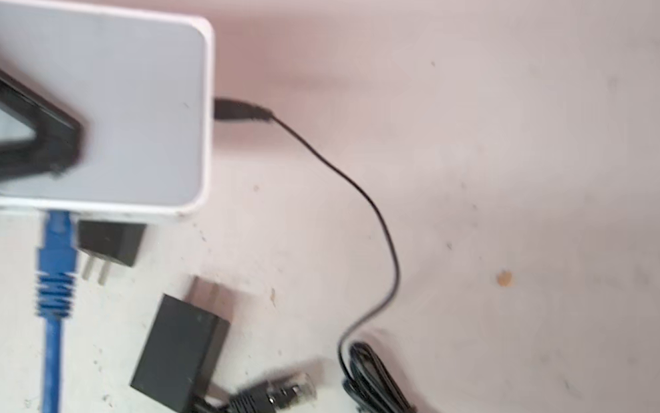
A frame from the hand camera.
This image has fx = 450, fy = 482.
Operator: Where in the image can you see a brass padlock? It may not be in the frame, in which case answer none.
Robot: none
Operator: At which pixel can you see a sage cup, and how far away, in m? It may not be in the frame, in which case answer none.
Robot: none
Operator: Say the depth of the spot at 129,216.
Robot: 0.143m
